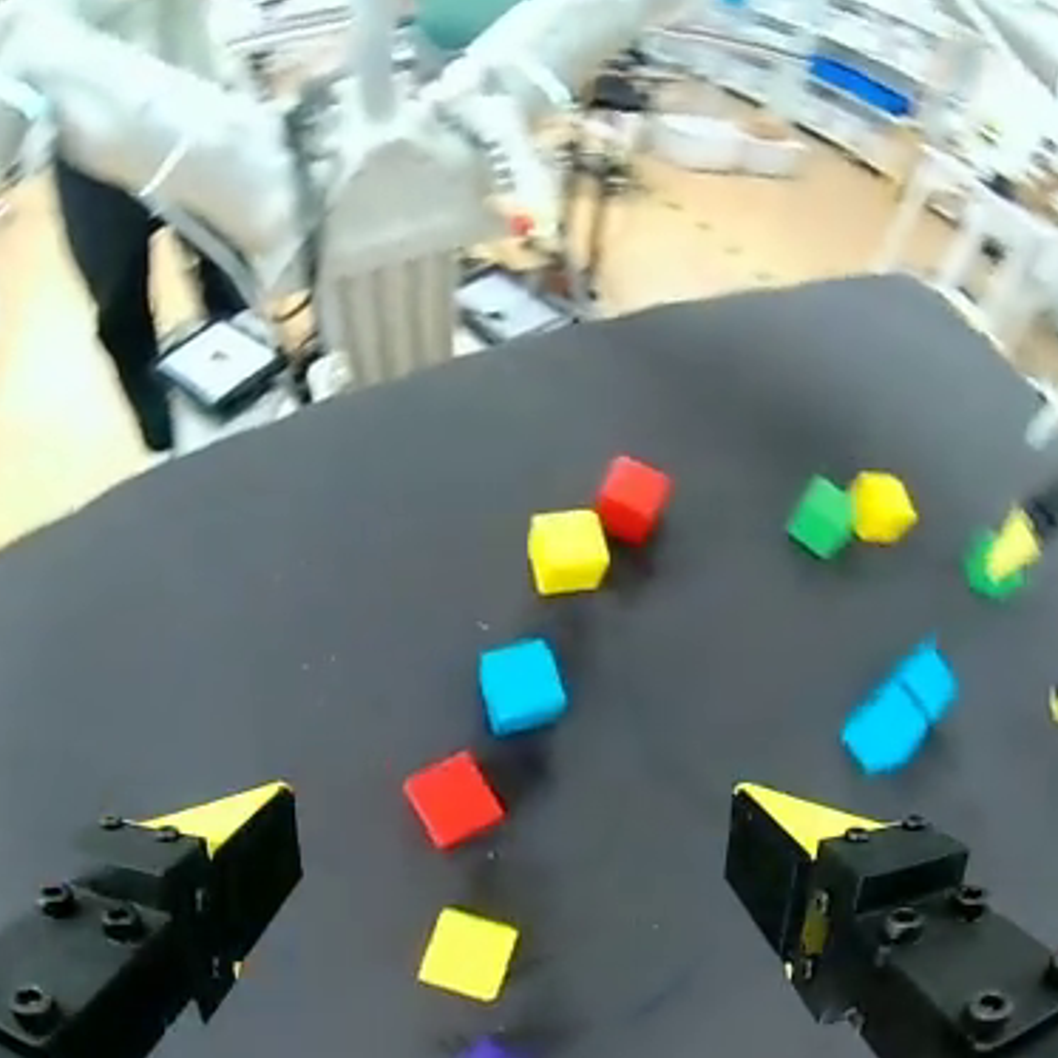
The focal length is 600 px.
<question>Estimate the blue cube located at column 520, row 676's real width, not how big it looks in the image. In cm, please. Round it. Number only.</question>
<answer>3</answer>
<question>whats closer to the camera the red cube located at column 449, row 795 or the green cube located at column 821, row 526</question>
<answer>red cube</answer>
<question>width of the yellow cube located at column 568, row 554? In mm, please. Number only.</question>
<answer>37</answer>
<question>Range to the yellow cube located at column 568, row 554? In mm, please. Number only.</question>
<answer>283</answer>
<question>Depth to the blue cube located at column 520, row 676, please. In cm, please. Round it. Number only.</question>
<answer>25</answer>
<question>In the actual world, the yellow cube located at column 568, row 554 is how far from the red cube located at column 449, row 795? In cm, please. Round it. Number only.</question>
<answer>12</answer>
